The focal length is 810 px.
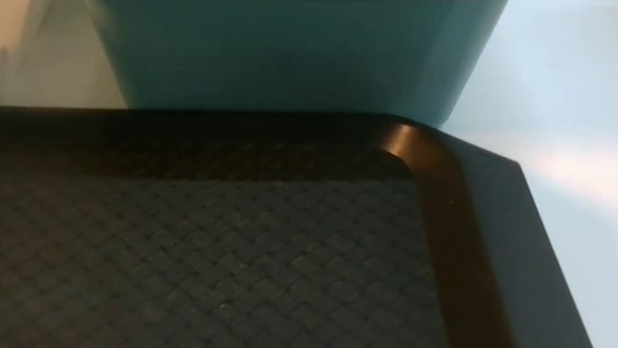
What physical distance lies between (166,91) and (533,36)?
23.9 cm

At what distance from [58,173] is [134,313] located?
0.10 m

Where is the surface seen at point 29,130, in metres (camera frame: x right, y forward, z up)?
(-0.137, 0.393, 0.021)

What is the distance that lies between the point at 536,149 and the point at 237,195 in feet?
0.51

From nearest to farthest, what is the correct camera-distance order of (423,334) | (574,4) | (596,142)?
1. (423,334)
2. (596,142)
3. (574,4)

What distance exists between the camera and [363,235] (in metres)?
0.34

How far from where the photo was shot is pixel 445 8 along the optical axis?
0.35 meters

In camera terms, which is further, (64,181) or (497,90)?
(497,90)

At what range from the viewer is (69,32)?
0.48 metres

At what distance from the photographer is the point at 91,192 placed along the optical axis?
36.3cm

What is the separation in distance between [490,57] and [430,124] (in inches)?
3.63

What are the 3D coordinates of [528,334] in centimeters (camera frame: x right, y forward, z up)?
(7.4, 27.8, -5.5)

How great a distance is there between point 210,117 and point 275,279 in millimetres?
111

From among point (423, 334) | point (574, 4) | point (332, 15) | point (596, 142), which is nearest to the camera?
point (423, 334)

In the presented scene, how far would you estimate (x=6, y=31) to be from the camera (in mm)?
395

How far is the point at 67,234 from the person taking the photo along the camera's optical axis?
0.34m

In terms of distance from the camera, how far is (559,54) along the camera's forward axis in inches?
19.46

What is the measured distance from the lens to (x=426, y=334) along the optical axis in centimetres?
30.0

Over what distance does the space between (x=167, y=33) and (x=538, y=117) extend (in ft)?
0.66

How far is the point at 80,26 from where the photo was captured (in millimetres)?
483

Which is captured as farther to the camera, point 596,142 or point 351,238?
point 596,142

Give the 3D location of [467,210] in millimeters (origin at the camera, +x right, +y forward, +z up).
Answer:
(64, 336, -15)

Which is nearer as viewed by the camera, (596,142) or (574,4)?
(596,142)
